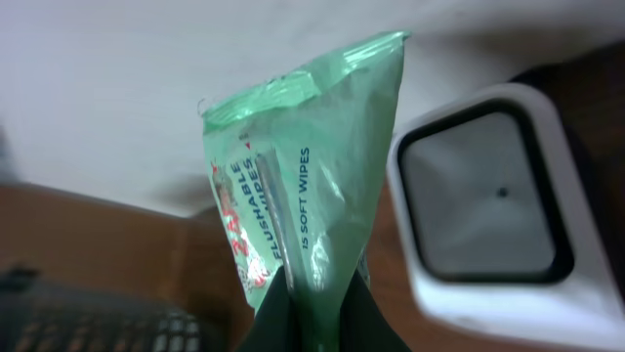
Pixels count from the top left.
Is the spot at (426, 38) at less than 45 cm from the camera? Yes
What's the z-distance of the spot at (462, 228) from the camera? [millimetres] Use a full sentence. The depth of the spot at (462, 228) is 156 mm.
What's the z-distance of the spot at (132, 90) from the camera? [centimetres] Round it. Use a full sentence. In this image, the depth of the spot at (132, 90) is roughly 31 cm.
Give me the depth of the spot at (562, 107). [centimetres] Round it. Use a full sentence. Measured from the camera, the spot at (562, 107) is 20 cm away.
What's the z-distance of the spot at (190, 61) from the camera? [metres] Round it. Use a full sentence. The spot at (190, 61) is at a depth of 0.26 m.
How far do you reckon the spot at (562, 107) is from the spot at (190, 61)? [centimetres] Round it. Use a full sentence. As the crow flies, the spot at (562, 107) to the spot at (190, 61) is 27 cm.
